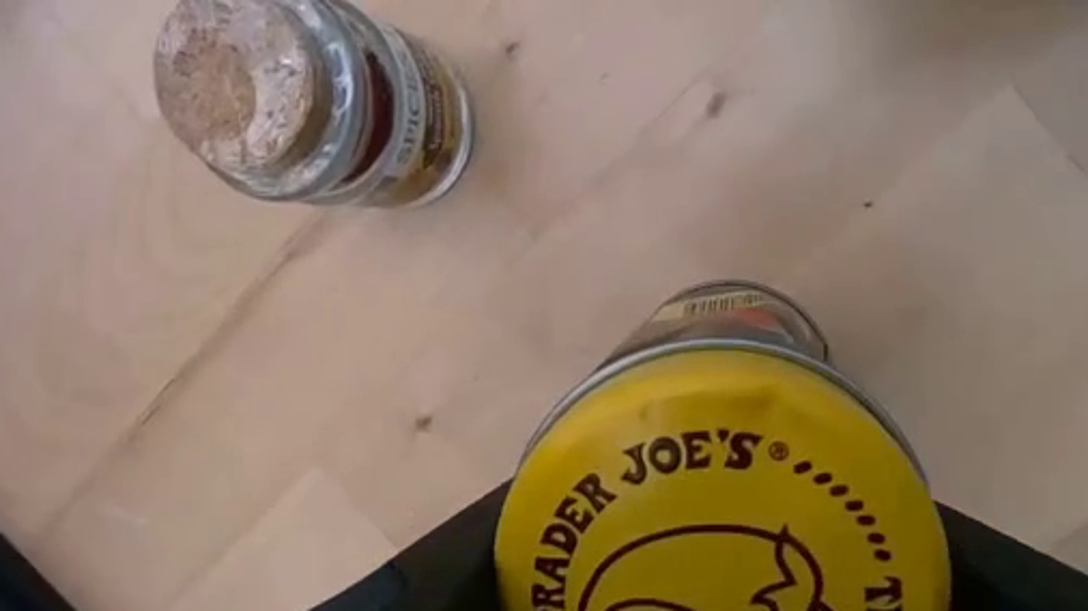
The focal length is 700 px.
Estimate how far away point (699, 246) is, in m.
0.167
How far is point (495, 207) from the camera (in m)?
0.173
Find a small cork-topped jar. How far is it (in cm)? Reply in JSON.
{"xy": [315, 97], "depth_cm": 11.9}
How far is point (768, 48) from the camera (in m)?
0.153
